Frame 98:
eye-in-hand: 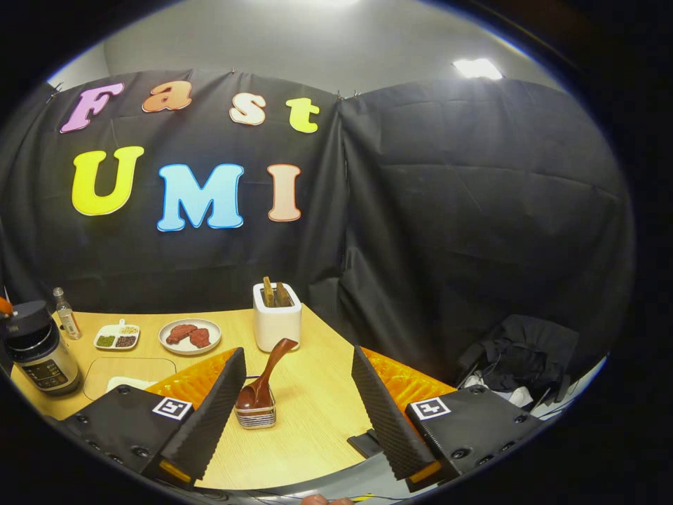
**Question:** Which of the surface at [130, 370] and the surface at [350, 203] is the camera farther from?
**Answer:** surface at [350, 203]

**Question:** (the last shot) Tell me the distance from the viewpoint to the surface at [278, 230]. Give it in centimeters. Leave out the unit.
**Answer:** 101.5

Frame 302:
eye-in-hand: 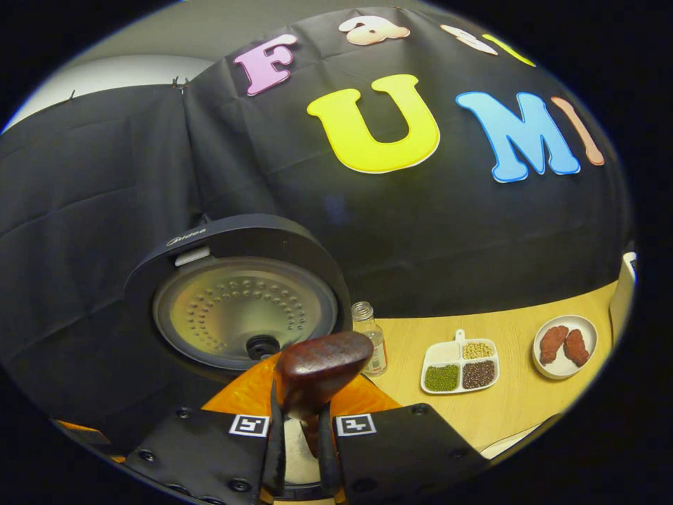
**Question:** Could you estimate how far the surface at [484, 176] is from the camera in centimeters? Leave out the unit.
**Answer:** 46.5

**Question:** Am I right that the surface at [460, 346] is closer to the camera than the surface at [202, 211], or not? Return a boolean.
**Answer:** True

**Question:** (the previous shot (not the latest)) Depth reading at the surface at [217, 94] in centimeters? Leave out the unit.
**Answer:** 70.9

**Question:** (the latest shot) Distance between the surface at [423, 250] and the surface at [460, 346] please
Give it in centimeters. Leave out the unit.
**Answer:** 30.8

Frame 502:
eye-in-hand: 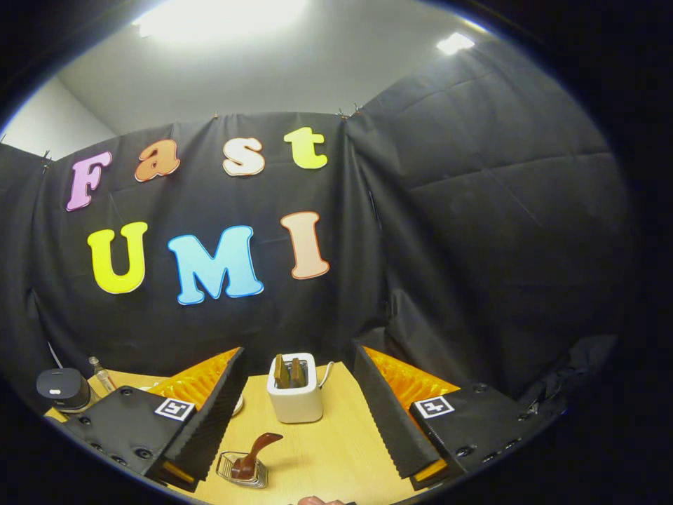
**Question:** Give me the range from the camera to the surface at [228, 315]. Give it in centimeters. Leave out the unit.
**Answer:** 78.4

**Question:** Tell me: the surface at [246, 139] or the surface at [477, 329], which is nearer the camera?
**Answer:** surface at [477, 329]

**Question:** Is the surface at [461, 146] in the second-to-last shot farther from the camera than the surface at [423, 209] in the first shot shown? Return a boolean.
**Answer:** False

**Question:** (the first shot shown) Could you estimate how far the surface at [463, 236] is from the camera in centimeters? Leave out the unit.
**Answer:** 76.8

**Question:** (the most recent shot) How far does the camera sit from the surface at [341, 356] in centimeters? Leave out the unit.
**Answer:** 93.7

